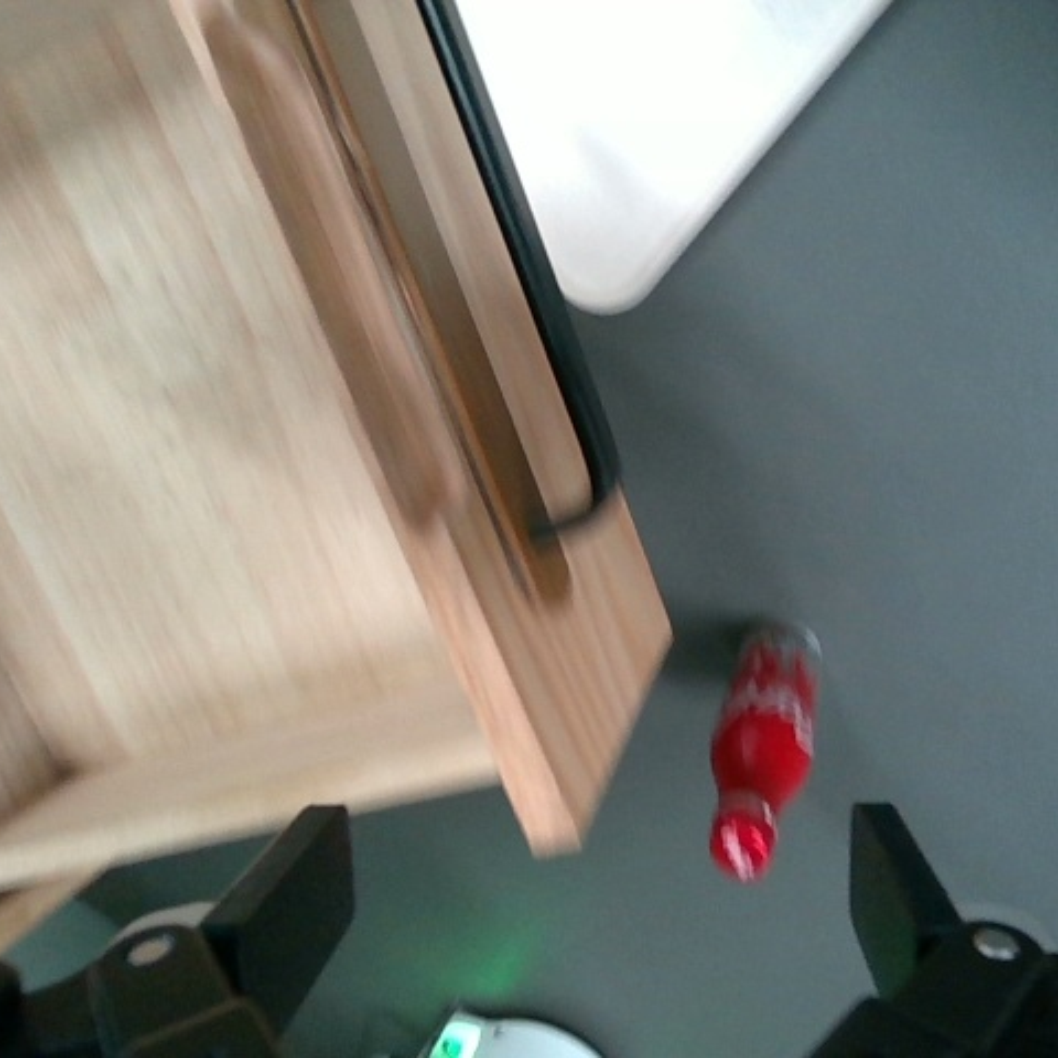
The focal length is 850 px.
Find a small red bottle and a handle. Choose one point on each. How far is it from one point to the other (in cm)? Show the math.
Small red bottle: pixel (763, 728), depth: about 42.5 cm
Handle: pixel (378, 342), depth: about 21.2 cm
Gap in the image plane: about 19.3 cm
Depth gap = 42.5 - 21.2 = 21.3 cm
Distance = sqrt(gap in the image plane^2 + depth gap^2) = sqrt(19.3^2 + 21.3^2) = 28.7 cm
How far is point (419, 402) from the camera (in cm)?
21.7
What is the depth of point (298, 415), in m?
0.31
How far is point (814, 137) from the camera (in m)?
0.44
